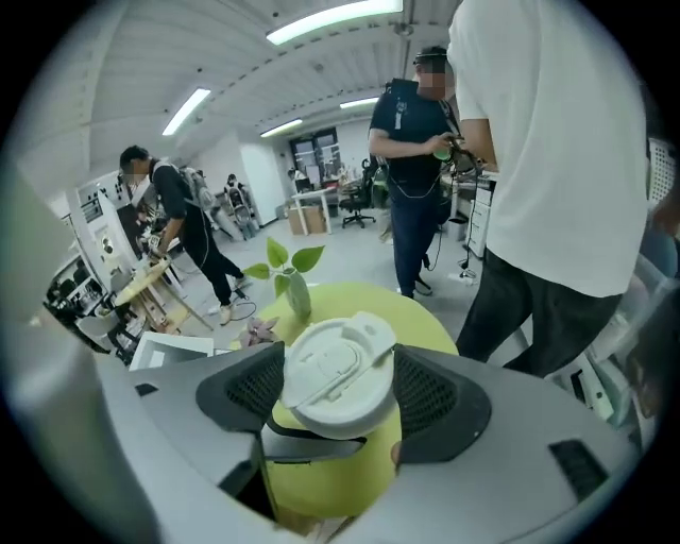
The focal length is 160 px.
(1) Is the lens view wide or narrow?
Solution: Very wide, fisheye distortion
(2) Distance of the lid at pixel (x=334, y=366) from the lens? Give it in meters. Return JSON.
Solution: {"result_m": 0.08}
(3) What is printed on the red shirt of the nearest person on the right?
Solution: The nearest person on the right is wearing a white shirt, not a red one, and no print is visible on it.
(4) How much distance separates the camera from pixel (x=255, y=172)? Give it in meters. Return JSON.
Solution: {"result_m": 3.74}
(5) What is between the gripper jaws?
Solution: A cup with a white lid is between the jaws.
